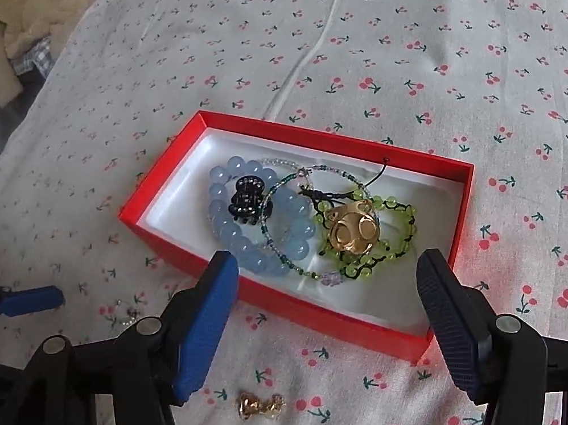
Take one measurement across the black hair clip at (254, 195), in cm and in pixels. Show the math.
Real size: about 2.5 cm
Endpoints: (246, 222), (260, 177)
Size in the image = sqrt((260 - 246)^2 + (222 - 177)^2) = 47 px
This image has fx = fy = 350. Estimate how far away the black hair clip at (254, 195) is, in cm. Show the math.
Distance from the camera = focal length * real size / size in the image = 350 * 2.5 / 47 = 18.6 cm
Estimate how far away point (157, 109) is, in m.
0.325
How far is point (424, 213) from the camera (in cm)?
17.2
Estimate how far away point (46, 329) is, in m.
0.185
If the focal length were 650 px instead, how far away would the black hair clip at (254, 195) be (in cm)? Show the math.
Distance from the camera = focal length * real size / size in the image = 650 * 2.5 / 47 = 34.6 cm
